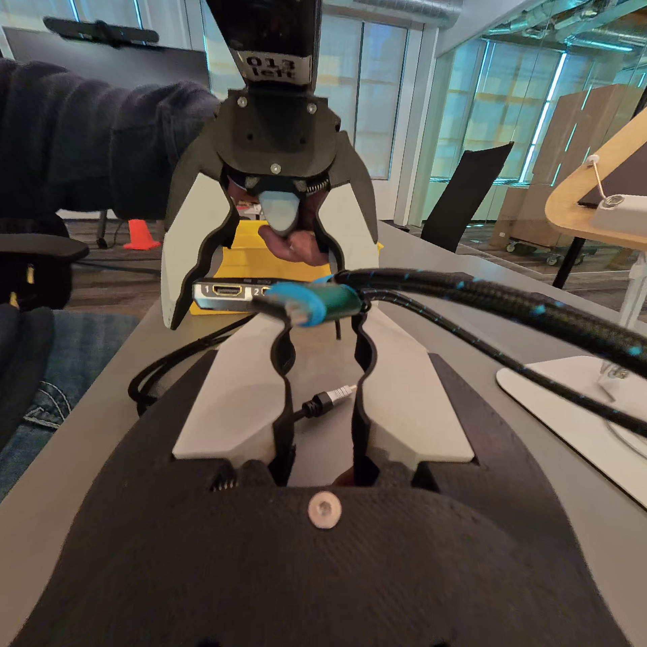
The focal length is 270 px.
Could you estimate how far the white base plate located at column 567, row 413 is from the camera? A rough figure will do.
25 cm.
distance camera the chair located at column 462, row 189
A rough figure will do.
119 cm.
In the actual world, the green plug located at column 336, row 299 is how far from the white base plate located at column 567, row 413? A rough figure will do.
29 cm.
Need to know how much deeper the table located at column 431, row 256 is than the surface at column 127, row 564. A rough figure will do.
70 cm.
